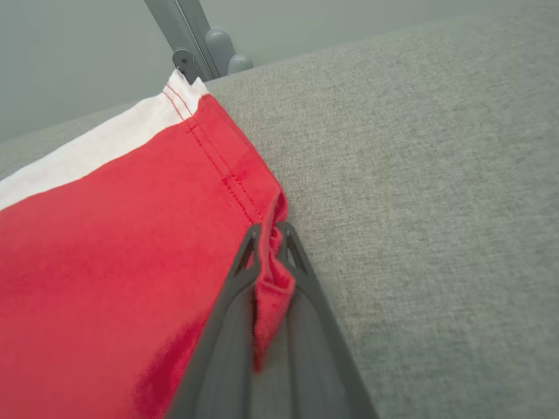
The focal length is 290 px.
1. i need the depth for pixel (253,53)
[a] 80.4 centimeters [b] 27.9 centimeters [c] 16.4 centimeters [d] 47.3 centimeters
d
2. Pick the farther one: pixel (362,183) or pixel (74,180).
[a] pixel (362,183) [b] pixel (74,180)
b
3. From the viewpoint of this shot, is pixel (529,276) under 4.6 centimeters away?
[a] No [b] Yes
a
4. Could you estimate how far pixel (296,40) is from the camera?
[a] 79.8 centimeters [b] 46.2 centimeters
b
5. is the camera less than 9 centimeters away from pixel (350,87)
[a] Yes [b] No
b
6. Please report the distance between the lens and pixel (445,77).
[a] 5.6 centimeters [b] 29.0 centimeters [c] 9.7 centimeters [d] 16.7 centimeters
d
